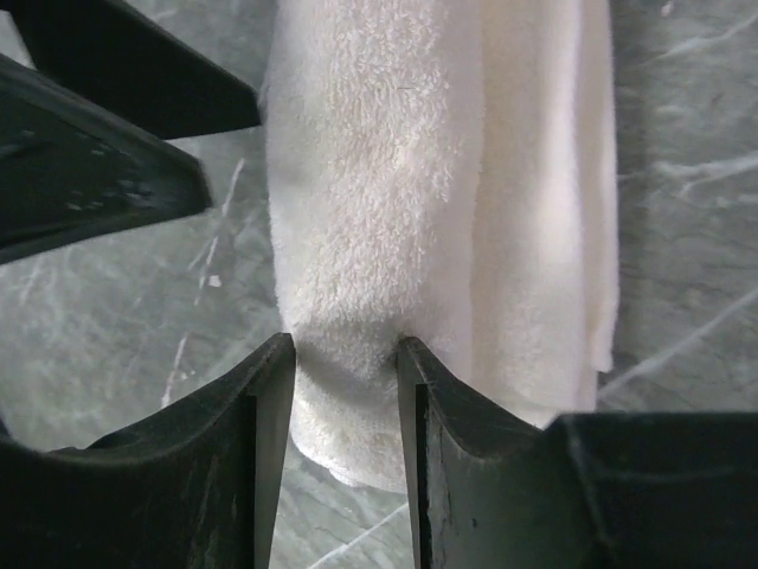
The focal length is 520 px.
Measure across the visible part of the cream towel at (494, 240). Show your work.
Physical span ≈ 9.9 cm
Edges: (273, 247), (615, 237)
Apparent span = √((615 - 273)² + (247 - 237)²) = 342 px
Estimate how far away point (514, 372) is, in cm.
15.6
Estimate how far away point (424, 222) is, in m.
0.137
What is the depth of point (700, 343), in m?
0.141
